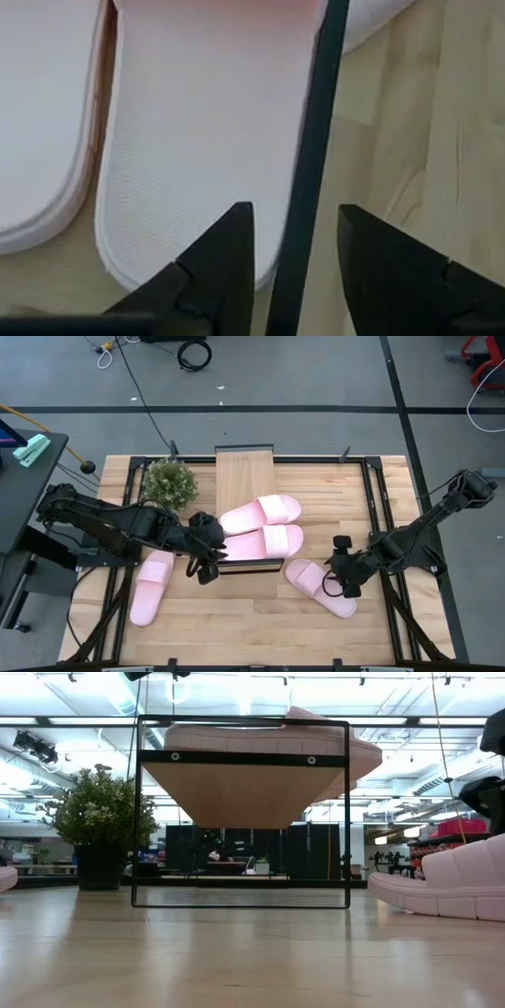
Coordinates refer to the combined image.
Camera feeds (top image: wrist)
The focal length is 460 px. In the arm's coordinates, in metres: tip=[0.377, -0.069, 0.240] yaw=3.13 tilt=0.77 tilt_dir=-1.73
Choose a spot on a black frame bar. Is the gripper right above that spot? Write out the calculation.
Black frame bar: at (312, 133)
Where the gripper would land: (261, 269)
Offset right in the image: about 0.021 m
Offset up in the image: about 0.054 m
Image right, in the arm's axes = (cos(yaw), sin(yaw)) = (cos(3.13), sin(3.13)) = (-1.000, 0.012)
Image up, in the arm's axes = (-sin(yaw), cos(yaw)) = (-0.012, -1.000)
Move = offset right * image right + offset up * image up = 0.021 * (-1.000, 0.012) + 0.054 * (-0.012, -1.000) = (-0.022, -0.054) m
Goal = tip + move = (0.377, -0.069) + (-0.022, -0.054) = (0.355, -0.123) m
Length of the move = sqrt((-0.022)^2 + (-0.054)^2) = 0.058 m
Lined up (within 0.02 m)? 0.058 >= 0.02, so no
